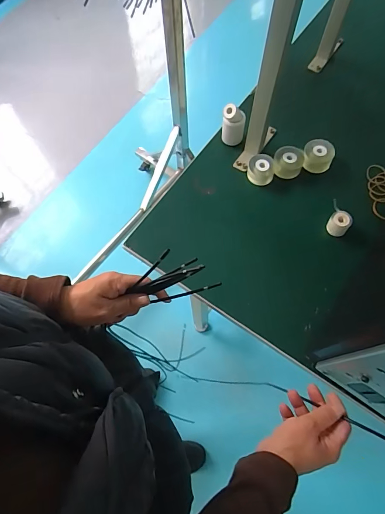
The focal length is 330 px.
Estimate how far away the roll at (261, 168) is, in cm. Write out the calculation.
Endpoints: (260, 154), (260, 186)
Real size ~ 6.2 cm
Apparent size = 186 - 154 = 32 px
Distance from the camera = focal length * real size / apparent size = 330 * 6.2 / 32 = 63.9 cm
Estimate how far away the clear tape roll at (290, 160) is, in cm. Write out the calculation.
Endpoints: (288, 146), (288, 179)
Real size ~ 6.6 cm
Apparent size = 179 - 146 = 33 px
Distance from the camera = focal length * real size / apparent size = 330 * 6.6 / 33 = 66.0 cm
